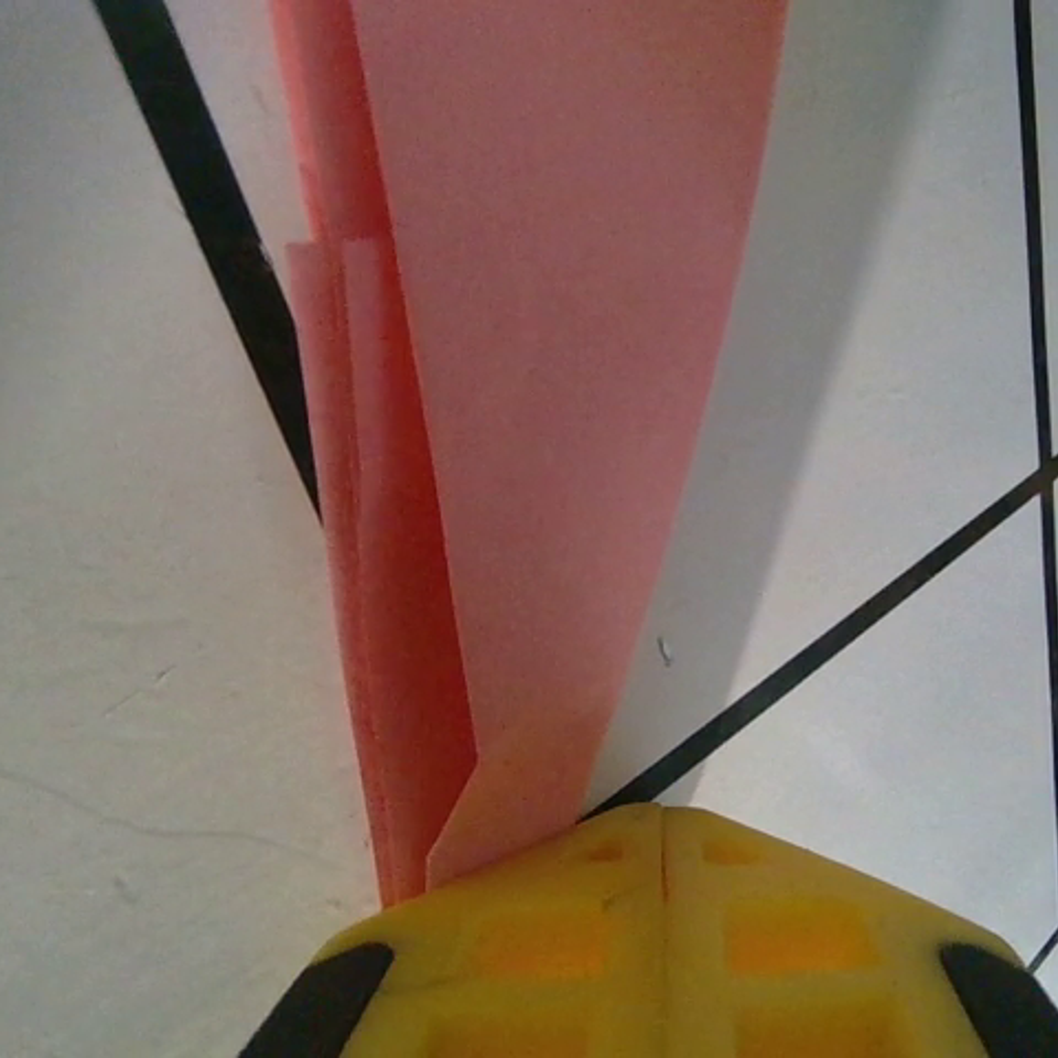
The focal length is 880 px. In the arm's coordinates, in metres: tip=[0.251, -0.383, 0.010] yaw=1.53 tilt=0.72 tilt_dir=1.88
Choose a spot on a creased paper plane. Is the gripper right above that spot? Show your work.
Creased paper plane: pixel (578, 331)
Where the gripper would land: (643, 845)
Error right in the image ≈ -0.009 m
Error up in the image ≈ 0.055 m
Image right, in the arm's axes = (cos(yaw), sin(yaw)) = (cos(1.53), sin(1.53)) = (0.041, 0.999)
Image up, in the arm's axes = (-sin(yaw), cos(yaw)) = (-0.999, 0.041)
Move = error right × image right + error up × image up = -0.009 × (0.041, 0.999) + 0.055 × (-0.999, 0.041) = (-0.055, -0.007) m
Goal = tip + move = (0.251, -0.383) + (-0.055, -0.007) = (0.196, -0.390) m
Length of the move = √((-0.055)² + (-0.007)²) = 0.055 m
Lined up (within 0.02 m)? 0.055 ≥ 0.02, so no
